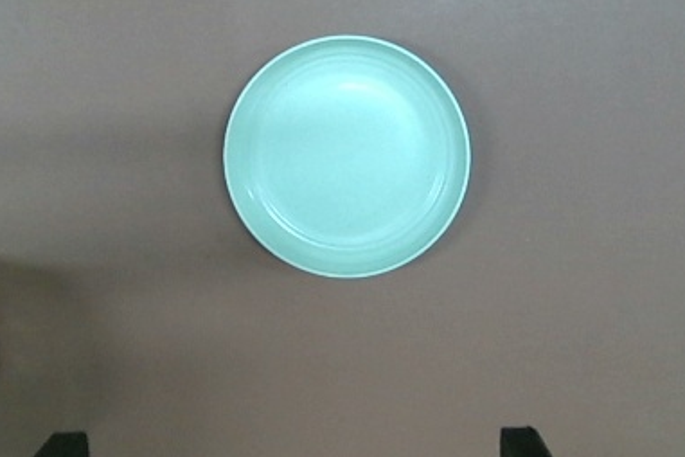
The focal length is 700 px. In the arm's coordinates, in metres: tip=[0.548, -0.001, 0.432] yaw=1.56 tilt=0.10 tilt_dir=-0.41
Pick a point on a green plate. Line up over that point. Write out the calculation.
Green plate: pixel (347, 155)
Spot straight below the gripper: (355, 137)
Offset right in the picture ≈ -0.007 m
Offset up in the picture ≈ -0.016 m
Picture right, in the arm's axes = (cos(yaw), sin(yaw)) = (cos(1.56), sin(1.56)) = (0.011, 1.000)
Picture up, in the arm's axes = (-sin(yaw), cos(yaw)) = (-1.000, 0.011)
Move = offset right · picture right + offset up · picture up = -0.007 · (0.011, 1.000) + (-0.016) · (-1.000, 0.011) = (0.016, -0.007) m
New position = tip + move = (0.548, -0.001) + (0.016, -0.007) = (0.564, -0.008) m
Distance to move = √(0.016² + (-0.007)²) = 0.017 m
Lined up before moving (within 0.02 m)? 0.017 < 0.02, so yes
